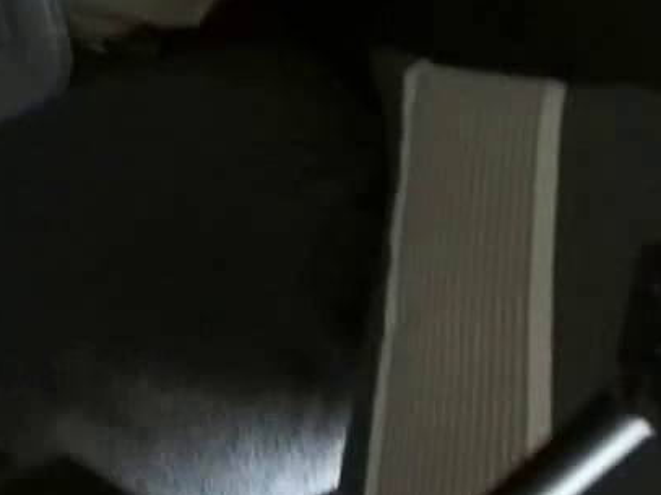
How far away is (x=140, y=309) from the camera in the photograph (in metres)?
0.69

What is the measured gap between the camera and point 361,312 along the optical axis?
0.73 metres

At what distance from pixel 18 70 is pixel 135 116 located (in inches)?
4.23

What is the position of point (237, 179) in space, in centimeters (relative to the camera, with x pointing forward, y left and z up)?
(73.6, 5.7, 4.2)

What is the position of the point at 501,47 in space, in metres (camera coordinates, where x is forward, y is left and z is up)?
(0.811, -0.108, 0.131)

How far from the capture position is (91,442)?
66.8cm

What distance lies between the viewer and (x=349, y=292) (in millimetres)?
732

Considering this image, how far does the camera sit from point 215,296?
0.71 meters

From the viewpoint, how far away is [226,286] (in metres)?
0.71

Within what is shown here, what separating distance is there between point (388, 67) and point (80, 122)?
8.02 inches

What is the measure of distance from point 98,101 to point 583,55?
1.013ft

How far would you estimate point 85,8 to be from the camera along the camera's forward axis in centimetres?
79.7

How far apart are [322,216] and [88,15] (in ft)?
0.73

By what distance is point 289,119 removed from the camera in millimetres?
768

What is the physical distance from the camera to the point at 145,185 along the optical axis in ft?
2.37

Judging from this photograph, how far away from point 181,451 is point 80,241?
136mm

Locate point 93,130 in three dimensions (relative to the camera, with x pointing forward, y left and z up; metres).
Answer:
(0.746, 0.150, 0.074)

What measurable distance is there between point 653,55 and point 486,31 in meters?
0.10
